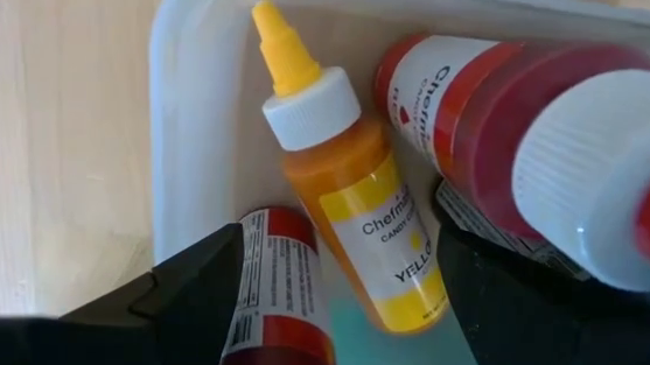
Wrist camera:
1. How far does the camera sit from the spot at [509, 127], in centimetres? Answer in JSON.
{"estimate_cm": 6.5}
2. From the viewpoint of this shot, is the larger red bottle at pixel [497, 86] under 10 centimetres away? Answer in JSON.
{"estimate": true}
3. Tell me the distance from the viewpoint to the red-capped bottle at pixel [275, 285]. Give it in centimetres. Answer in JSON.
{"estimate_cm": 10.6}
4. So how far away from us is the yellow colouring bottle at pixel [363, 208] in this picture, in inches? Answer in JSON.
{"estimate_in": 4.1}
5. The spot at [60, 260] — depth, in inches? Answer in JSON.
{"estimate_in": 5.8}
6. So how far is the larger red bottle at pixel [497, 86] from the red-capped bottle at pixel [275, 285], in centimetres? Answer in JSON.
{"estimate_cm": 7.4}
